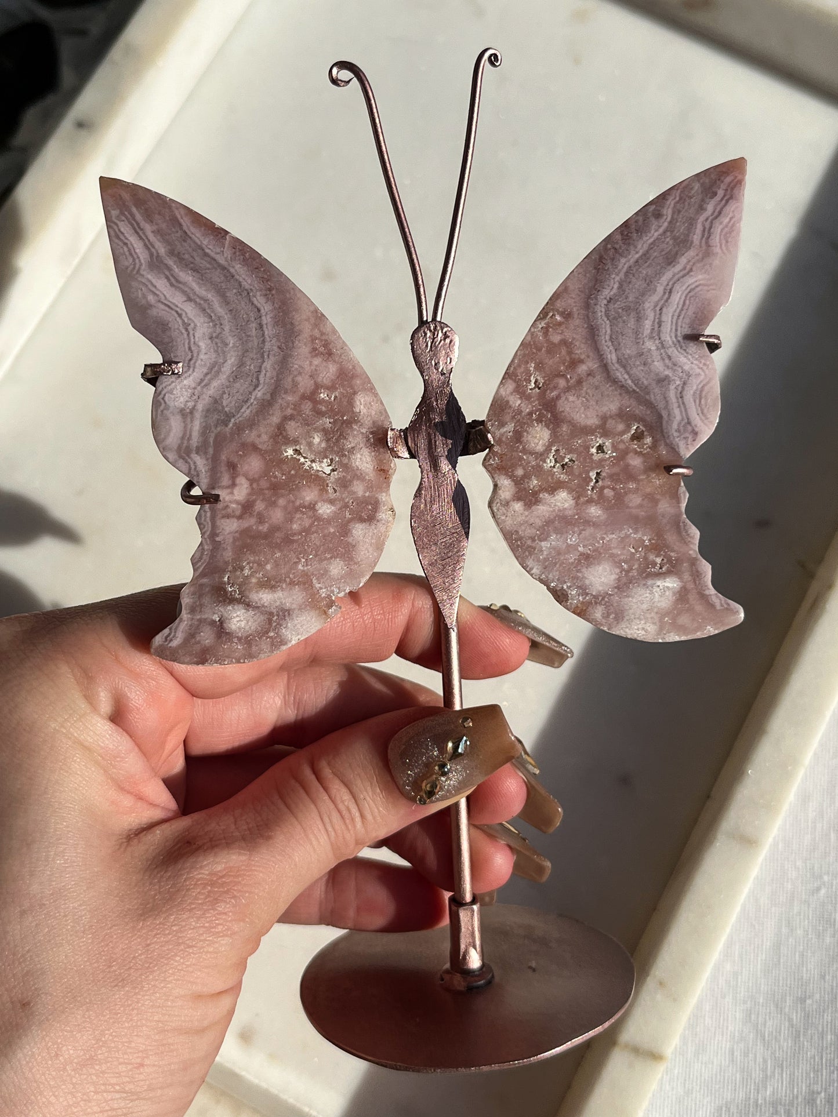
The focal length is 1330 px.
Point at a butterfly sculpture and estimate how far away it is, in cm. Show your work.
Position in the image: (336, 519)
Edges: (352, 65), (485, 1066)
Span in pixels = √((485 − 352)² + (1066 − 65)²) = 1010 px
True span ≈ 18.4 cm
Depth = focal length × true span / span in pixels = 1330 × 18.4 / 1010 = 24.2 cm
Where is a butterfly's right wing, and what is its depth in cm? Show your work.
Position in the image: (253, 430)
Edges: (189, 209), (306, 635)
Span in pixels = √((306 − 189)² + (635 − 209)²) = 442 px
True span ≈ 8.0 cm
Depth = focal length × true span / span in pixels = 1330 × 8.0 / 442 = 24.1 cm
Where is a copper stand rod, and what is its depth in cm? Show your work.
Position in the image: (460, 849)
Edges: (441, 618), (467, 986)
Span in pixels = √((467 − 441)² + (986 − 618)²) = 369 px
True span ≈ 7.7 cm
Depth = focal length × true span / span in pixels = 1330 × 7.7 / 369 = 27.8 cm
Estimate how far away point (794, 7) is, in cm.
34.7
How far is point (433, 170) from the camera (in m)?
0.365
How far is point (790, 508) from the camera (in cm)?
35.1
